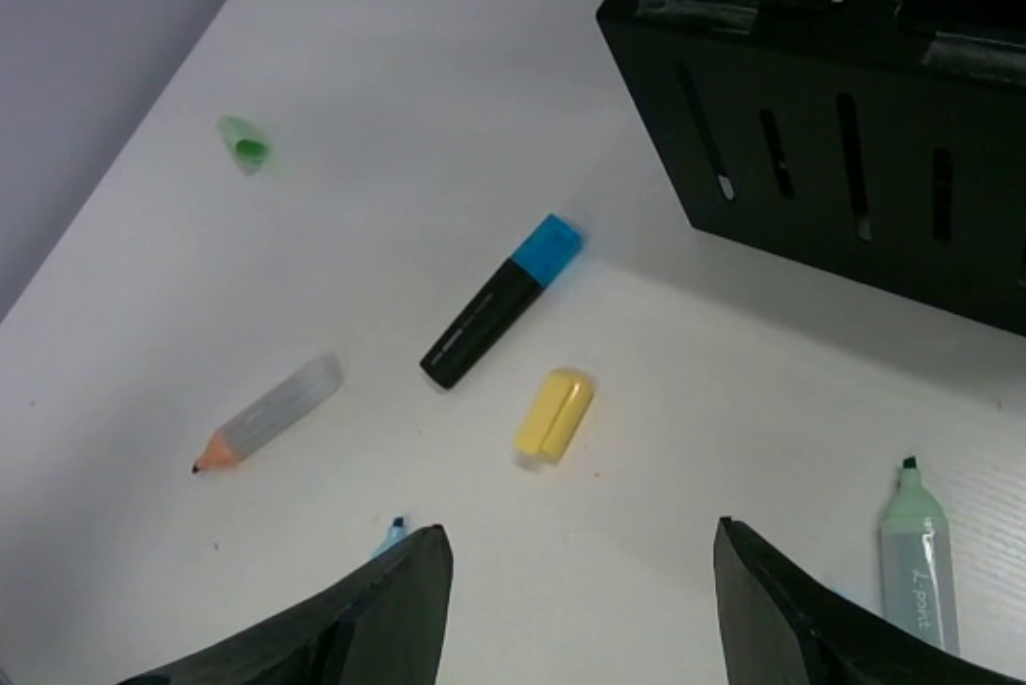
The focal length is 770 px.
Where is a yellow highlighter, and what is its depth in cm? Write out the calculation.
Position in the image: (554, 415)
Edges: (532, 460), (577, 370)
Size in the image = sqrt((577 - 532)^2 + (460 - 370)^2) = 101 px
True size: about 4.7 cm
Depth = focal length * true size / size in the image = 770 * 4.7 / 101 = 35.8 cm
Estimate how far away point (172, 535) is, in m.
0.431
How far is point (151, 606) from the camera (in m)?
0.418
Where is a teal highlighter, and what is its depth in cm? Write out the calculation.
Position in the image: (918, 575)
Edges: (879, 560), (950, 554)
Size in the image = sqrt((950 - 879)^2 + (560 - 554)^2) = 71 px
True size: about 2.5 cm
Depth = focal length * true size / size in the image = 770 * 2.5 / 71 = 27.1 cm
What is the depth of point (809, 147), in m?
0.267
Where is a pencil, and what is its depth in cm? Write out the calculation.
Position in the image: (272, 411)
Edges: (192, 471), (340, 364)
Size in the image = sqrt((340 - 192)^2 + (471 - 364)^2) = 183 px
True size: about 10.6 cm
Depth = focal length * true size / size in the image = 770 * 10.6 / 183 = 44.6 cm
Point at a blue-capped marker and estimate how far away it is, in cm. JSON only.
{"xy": [498, 327], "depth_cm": 38.8}
